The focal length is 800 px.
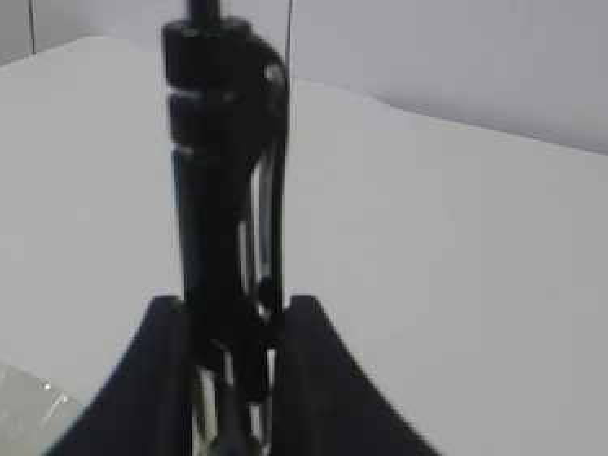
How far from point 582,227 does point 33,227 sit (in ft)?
1.417

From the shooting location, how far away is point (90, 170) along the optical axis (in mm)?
696

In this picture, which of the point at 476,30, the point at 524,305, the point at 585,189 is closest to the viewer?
the point at 524,305

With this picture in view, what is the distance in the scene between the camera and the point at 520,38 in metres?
0.784

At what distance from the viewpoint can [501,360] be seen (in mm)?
510

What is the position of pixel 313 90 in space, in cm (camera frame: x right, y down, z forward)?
(1.2, -15.6, 90.3)

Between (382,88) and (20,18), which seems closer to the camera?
(382,88)

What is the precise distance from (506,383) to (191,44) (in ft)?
1.425

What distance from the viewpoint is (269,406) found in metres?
0.112

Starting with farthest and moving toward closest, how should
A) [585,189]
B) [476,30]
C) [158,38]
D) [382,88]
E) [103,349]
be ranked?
[158,38]
[382,88]
[476,30]
[585,189]
[103,349]

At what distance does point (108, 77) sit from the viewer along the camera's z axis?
2.973ft

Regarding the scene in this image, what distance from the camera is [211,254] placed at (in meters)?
0.105

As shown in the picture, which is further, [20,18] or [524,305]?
[20,18]

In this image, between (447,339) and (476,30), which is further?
(476,30)

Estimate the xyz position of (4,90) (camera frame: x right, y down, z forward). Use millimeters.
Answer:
(-331, -151, 852)

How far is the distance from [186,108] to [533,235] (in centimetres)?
58.2

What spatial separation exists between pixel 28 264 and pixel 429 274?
287 mm

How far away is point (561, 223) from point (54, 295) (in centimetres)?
39.7

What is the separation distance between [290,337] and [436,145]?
70.2 centimetres

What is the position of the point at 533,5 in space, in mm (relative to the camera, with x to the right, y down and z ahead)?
(216, -210, 763)

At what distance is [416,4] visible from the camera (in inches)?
32.00

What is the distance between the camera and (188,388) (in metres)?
0.096

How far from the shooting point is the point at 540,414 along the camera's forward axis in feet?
1.550
